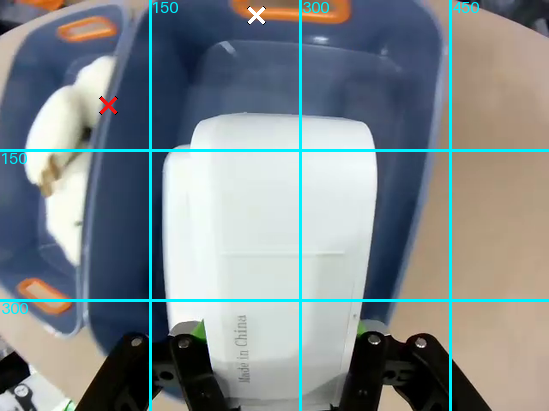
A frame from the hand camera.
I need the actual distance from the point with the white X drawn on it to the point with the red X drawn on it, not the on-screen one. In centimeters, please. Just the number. 12.4
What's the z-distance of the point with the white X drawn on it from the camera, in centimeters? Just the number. 19.5
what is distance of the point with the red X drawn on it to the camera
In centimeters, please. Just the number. 18.1
